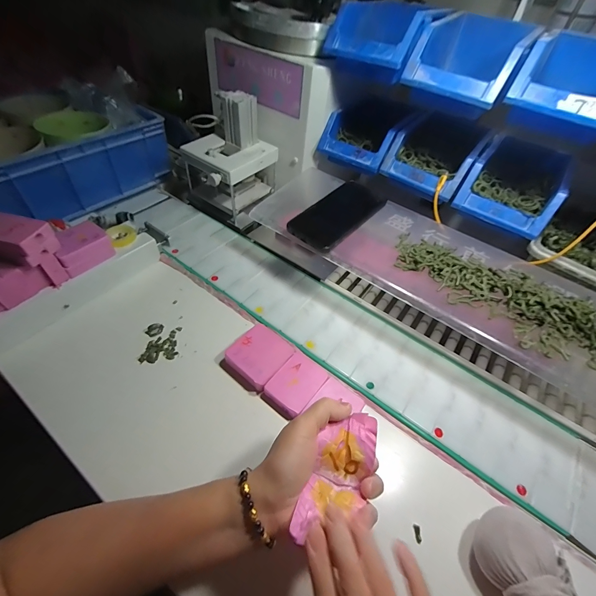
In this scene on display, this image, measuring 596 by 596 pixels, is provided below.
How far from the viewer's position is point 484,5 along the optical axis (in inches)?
24.04

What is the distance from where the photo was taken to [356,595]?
0.196m

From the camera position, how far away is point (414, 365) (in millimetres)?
420

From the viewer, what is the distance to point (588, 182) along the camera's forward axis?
49.6cm

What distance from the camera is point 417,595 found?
208 millimetres

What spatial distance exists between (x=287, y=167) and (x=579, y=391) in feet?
1.804

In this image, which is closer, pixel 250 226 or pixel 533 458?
pixel 533 458

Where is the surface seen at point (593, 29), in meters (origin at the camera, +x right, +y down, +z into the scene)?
(0.488, -0.442, 0.506)

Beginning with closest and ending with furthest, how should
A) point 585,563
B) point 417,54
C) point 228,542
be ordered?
point 228,542
point 585,563
point 417,54

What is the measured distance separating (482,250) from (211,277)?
408 mm

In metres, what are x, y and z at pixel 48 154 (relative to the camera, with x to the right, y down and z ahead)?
(-0.381, -0.219, 0.468)

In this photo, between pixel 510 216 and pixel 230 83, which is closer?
pixel 510 216

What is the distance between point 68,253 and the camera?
1.300 ft

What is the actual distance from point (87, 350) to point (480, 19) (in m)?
0.773

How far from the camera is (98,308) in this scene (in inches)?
18.08

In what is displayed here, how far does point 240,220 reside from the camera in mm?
599

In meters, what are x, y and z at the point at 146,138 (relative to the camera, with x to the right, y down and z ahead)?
(-0.286, -0.302, 0.580)

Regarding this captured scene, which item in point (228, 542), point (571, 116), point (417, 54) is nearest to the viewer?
point (228, 542)

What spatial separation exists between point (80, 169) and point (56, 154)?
4.9 centimetres

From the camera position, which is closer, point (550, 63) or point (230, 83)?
point (550, 63)

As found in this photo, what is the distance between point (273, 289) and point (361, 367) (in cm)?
17.9

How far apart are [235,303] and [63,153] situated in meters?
0.365

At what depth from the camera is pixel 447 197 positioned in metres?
0.462
